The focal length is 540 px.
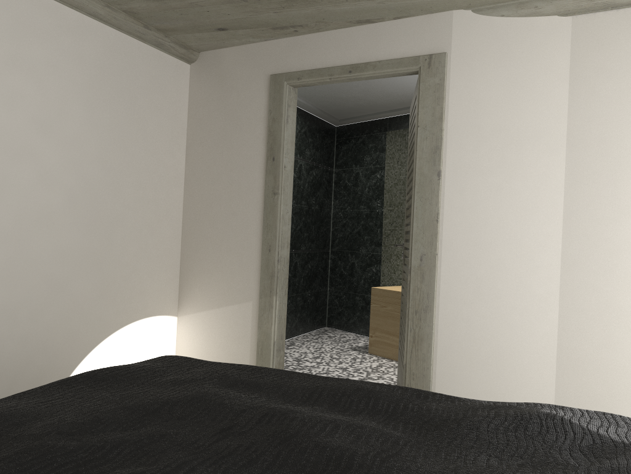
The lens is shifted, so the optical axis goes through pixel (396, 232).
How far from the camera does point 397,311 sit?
566 cm

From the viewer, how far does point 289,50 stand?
4.14 meters

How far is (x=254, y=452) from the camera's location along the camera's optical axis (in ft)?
3.99

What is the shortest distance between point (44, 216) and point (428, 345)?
2.59 m

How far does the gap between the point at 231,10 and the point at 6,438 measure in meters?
3.16

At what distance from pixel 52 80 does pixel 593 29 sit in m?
3.39

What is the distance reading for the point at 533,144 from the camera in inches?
131

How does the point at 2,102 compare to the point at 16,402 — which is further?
the point at 2,102

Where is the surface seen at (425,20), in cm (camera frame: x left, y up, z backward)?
(-20, 142, -360)

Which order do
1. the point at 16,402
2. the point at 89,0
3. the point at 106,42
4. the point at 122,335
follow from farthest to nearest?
the point at 122,335
the point at 106,42
the point at 89,0
the point at 16,402

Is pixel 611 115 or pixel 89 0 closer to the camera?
pixel 611 115

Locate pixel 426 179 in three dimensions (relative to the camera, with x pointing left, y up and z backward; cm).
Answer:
(-20, 35, -355)

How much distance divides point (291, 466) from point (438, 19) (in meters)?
3.11

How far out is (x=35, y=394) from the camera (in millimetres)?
1568

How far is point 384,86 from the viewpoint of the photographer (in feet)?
18.1

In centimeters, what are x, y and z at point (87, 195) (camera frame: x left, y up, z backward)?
(213, 26, -373)

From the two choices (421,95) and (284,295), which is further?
(284,295)

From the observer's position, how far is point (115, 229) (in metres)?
3.97

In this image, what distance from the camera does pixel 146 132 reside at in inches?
166

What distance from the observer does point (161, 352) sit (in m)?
4.47

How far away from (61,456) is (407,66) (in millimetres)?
3066

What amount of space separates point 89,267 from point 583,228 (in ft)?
10.9

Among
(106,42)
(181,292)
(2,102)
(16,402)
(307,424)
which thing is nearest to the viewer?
(307,424)
